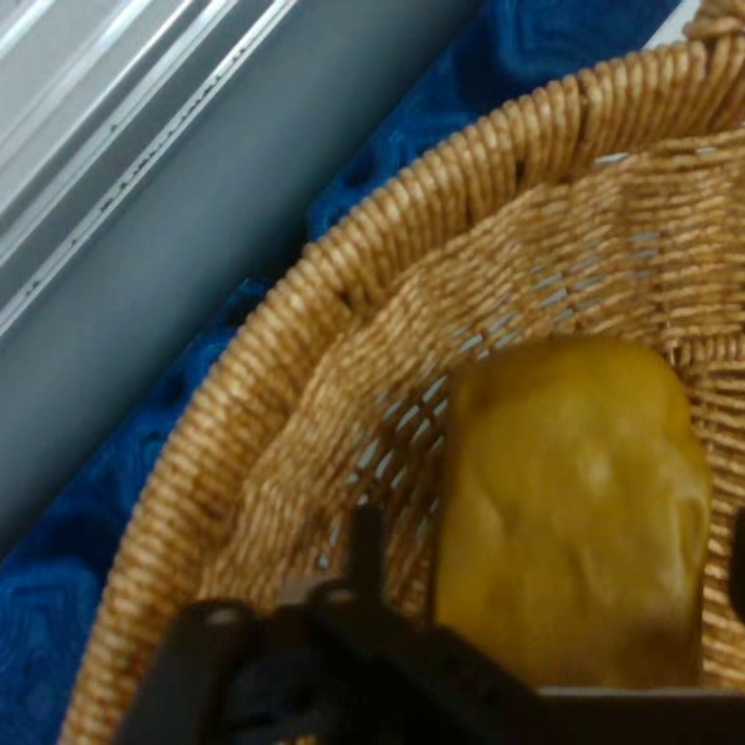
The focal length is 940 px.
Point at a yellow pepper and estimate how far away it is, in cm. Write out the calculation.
Position in the image: (575, 503)
Opposite edges: (442, 502), (709, 521)
Span in pixels = sqrt((709 - 442)**2 + (521 - 502)**2) = 268 px
Real span ~ 5.0 cm
Distance = focal length * real span / span in pixels = 940 * 5.0 / 268 = 17.5 cm
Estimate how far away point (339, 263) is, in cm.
17.0
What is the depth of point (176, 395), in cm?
49.3
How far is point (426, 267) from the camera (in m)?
0.189
